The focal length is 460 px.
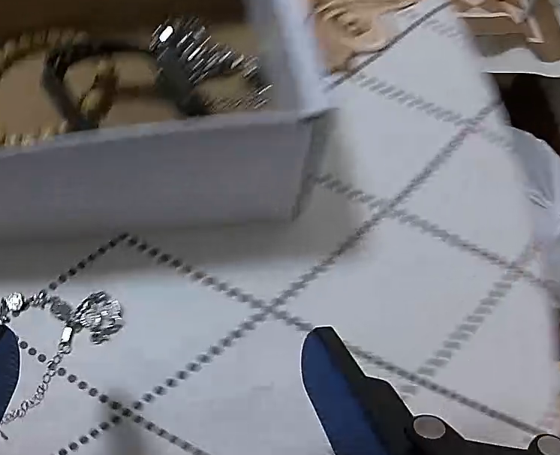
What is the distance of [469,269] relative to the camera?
180mm

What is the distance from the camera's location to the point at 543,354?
169mm

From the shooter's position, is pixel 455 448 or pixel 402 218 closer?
pixel 455 448

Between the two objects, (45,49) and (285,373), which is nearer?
(285,373)

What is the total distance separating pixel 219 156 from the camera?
12.7 centimetres

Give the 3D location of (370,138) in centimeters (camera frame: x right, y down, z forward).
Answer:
(4.1, -3.8, 19.9)

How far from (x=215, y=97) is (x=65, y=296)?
107 millimetres

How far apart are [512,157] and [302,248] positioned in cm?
11.5

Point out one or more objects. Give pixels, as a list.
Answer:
- chain itself (61, 328)
- dark band (73, 84)

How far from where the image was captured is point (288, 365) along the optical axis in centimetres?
16.2

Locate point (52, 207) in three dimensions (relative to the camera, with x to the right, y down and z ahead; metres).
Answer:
(-0.076, -0.007, 0.142)

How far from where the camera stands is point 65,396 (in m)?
0.150

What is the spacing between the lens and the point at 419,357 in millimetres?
166

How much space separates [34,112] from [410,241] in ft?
0.581

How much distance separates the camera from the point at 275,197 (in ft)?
0.520

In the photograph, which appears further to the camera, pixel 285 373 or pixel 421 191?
pixel 421 191

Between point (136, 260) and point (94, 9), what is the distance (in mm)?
129

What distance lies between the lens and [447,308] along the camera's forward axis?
174 millimetres
